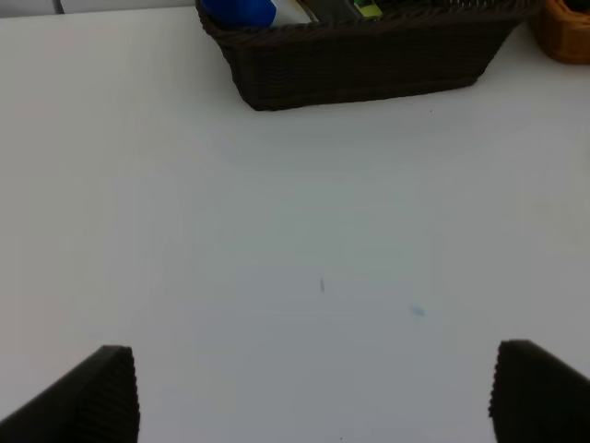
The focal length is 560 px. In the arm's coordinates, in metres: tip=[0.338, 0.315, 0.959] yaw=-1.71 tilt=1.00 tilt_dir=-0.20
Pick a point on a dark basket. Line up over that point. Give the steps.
Dark basket: at (369, 65)
Going straight down, the gripper lands: below the picture
Offset right in the picture ≈ 0.082 m
Offset up in the picture ≈ 0.358 m
Picture right, in the arm's axes = (cos(yaw), sin(yaw)) = (cos(-1.71), sin(-1.71)) = (-0.139, -0.990)
Picture up, in the arm's axes = (-sin(yaw), cos(yaw)) = (0.990, -0.139)
Move = offset right · picture right + offset up · picture up = 0.082 · (-0.139, -0.990) + 0.358 · (0.990, -0.139) = (0.343, -0.131) m
Target = tip + move = (0.338, 0.315) + (0.343, -0.131) = (0.681, 0.184) m
Length of the move = √(0.343² + (-0.131)²) = 0.367 m
Already lined up (within 0.02 m)? 0.367 ≥ 0.02, so no
